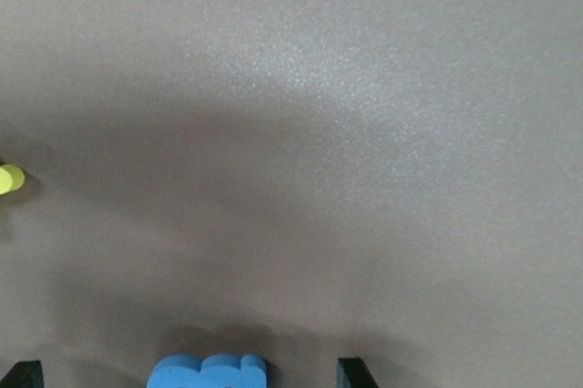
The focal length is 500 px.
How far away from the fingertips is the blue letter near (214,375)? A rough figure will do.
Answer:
0.02 meters.
